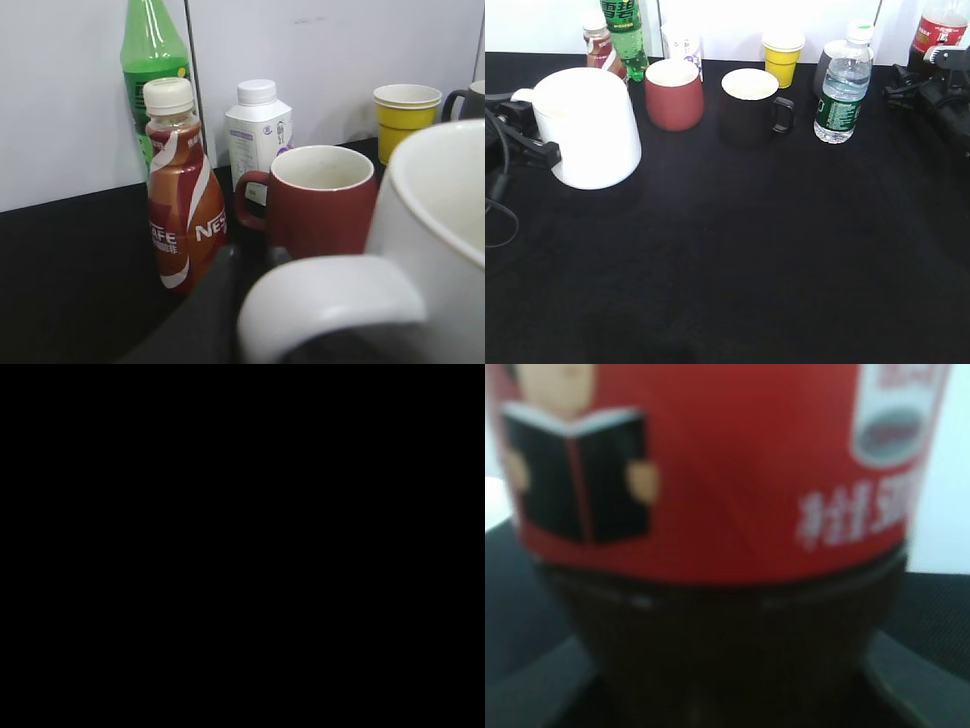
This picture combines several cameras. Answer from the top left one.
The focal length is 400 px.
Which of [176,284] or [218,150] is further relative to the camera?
[218,150]

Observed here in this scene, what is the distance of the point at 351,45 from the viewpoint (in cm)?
50.0

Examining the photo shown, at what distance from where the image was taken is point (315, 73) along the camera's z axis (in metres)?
0.50

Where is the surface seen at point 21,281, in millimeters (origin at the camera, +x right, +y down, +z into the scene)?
(-180, 81, 328)

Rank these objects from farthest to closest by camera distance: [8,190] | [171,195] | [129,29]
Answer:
[8,190], [129,29], [171,195]

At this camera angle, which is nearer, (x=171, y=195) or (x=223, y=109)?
(x=171, y=195)

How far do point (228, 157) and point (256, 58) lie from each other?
4.93 inches

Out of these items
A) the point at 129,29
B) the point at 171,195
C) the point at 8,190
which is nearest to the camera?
the point at 171,195

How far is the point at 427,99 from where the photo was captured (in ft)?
1.52

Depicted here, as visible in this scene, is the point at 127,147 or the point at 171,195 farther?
the point at 127,147

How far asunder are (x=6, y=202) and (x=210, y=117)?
244mm

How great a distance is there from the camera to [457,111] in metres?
0.56

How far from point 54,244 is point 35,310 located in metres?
0.08

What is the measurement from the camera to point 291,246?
29.7cm

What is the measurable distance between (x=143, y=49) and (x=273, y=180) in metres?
0.16

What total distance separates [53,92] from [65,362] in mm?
268

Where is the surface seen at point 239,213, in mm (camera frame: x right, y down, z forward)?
(-3, 28, 355)

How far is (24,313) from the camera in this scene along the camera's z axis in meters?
0.30

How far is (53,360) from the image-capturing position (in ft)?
0.85

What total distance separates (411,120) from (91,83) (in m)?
0.35

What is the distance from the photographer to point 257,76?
0.48m

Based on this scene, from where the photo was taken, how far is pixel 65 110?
41.8 centimetres

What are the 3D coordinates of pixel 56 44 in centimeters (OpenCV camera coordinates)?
(-18.4, -13.5, 38.9)
